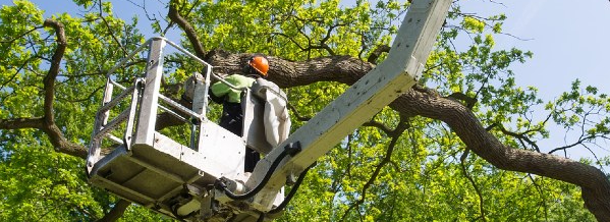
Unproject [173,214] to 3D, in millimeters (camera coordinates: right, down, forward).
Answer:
(-1079, 852, 7541)

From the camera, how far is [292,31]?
14.3 meters

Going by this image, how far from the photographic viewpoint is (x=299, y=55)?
585 inches

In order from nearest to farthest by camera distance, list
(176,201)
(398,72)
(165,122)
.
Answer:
(398,72), (176,201), (165,122)

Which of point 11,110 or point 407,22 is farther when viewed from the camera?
point 11,110

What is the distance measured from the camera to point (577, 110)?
13964 mm

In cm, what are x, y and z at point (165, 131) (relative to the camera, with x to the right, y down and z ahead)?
(-280, 42, 1838)

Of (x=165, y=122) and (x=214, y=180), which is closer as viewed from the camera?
(x=214, y=180)

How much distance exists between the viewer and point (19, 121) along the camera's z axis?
33.2ft

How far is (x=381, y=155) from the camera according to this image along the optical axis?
722 inches

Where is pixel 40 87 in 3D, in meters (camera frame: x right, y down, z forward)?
(-3.64, -0.33, 12.67)

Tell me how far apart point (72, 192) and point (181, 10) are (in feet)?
26.2

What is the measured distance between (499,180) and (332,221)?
587cm

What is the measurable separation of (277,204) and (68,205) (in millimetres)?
13441

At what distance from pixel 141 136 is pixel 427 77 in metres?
9.30

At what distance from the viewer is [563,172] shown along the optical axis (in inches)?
375

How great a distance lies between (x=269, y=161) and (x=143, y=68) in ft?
24.3

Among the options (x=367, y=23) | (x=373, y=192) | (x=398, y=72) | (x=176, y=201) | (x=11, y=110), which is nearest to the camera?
(x=398, y=72)

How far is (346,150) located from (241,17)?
4.30 m

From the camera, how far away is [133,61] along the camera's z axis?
443 inches

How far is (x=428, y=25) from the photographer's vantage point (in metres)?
6.24

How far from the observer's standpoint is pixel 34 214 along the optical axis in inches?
738

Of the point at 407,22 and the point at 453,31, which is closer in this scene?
the point at 407,22
